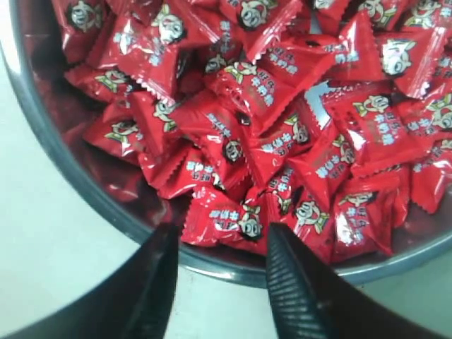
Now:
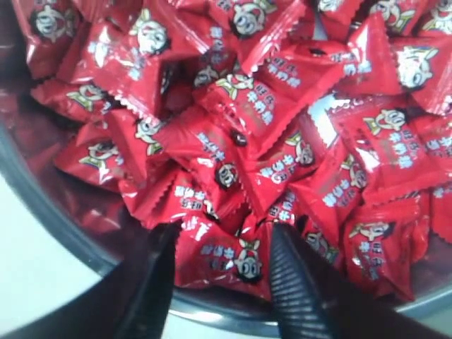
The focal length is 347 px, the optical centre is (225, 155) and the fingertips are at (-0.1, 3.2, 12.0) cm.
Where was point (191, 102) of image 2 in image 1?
[202, 87]
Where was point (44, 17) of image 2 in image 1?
[78, 10]
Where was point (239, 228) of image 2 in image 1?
[242, 197]
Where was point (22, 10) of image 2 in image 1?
[59, 4]
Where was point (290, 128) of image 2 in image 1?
[288, 110]
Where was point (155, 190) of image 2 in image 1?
[169, 164]
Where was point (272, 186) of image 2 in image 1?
[272, 161]
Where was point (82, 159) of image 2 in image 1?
[107, 135]
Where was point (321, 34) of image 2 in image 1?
[316, 29]
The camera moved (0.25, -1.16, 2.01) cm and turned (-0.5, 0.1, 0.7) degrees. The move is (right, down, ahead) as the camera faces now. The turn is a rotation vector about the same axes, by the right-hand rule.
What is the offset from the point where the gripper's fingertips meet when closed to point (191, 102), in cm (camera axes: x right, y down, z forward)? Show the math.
Same point in image 1: (202, 87)
Lens distortion: small
Without the rotation = (202, 87) rotated by (0.5, -0.1, -0.7) degrees = (201, 84)
Parallax in y = 84 - 102 = -18 px
Pixels from centre = 84 - 155 = -71 px
Depth = (focal length * move down - pixels from centre * move ahead) / parallax = (347 * (-1.16) - (-71) * 2.01) / (-18) = (-402.52 - (-142.71)) / (-18) = -259.81 / (-18) = 14.4 cm
Right of the camera = (x - centre x) * depth / focal length = (191 - 225) * 14.4 / 347 = -1.4 cm
Down from the camera = (y - centre y) * depth / focal length = (102 - 155) * 14.4 / 347 = -2.2 cm
From the fingertips = (right, down, depth) - fingertips = (-1.4, -2.2, 14.4) - (-0.1, 3.2, 12.0) = (-1.3, -5.4, 2.4) cm
Is that point where the fingertips would close? no
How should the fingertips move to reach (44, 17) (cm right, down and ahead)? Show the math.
Same point in image 1: (78, 10)
Lens distortion: small
Without the rotation = (78, 10) rotated by (0.5, -0.1, -0.7) degrees = (75, 8)
Parallax in x = 75 - 44 = 31 px
Pixels from centre = 75 - 225 = -150 px
Depth = (focal length * move right - pixels from centre * move ahead) / parallax = (347 * 0.25 - (-150) * 2.01) / 31 = (86.75 - (-301.5)) / 31 = 388.25 / 31 = 12.5 cm
Right of the camera = (x - centre x) * depth / focal length = (44 - 225) * 12.5 / 347 = -6.5 cm
Down from the camera = (y - centre y) * depth / focal length = (17 - 155) * 12.5 / 347 = -5.0 cm
From the fingertips = (right, down, depth) - fingertips = (-6.5, -5.0, 12.5) - (-0.1, 3.2, 12.0) = (-6.4, -8.2, 0.5) cm
Is that point where the fingertips would close? no
